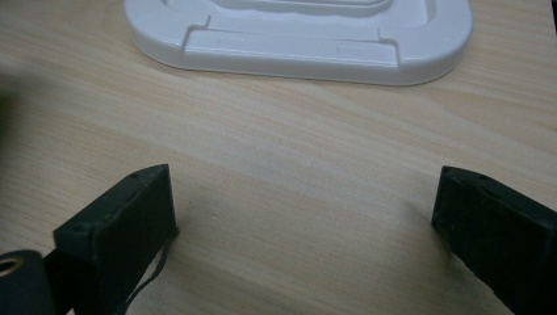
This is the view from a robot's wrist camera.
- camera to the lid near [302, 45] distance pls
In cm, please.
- I'd say 13 cm.
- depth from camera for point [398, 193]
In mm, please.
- 104 mm or so.
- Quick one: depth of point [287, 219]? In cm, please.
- Approximately 10 cm.
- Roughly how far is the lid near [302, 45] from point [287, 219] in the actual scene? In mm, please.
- That's roughly 78 mm.
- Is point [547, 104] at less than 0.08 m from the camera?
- no
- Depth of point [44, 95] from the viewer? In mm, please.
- The camera is 125 mm from point [44, 95].
